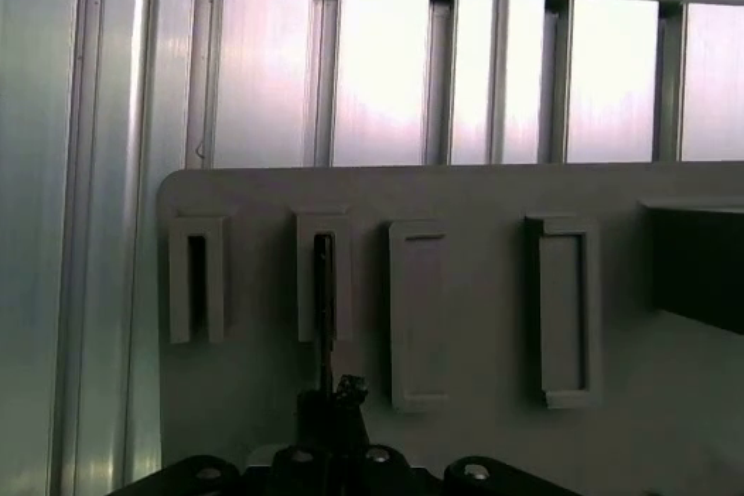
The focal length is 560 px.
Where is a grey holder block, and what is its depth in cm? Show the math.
Position in the image: (563, 242)
Edges: (562, 217), (568, 407)
Apparent span = √((568 - 562)² + (407 - 217)²) = 190 px
Actual span ≈ 5.9 cm
Depth = focal length · actual span / apparent span = 560 · 5.9 / 190 = 17.4 cm
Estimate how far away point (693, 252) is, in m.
0.166
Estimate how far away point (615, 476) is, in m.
0.183
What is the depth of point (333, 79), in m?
0.189
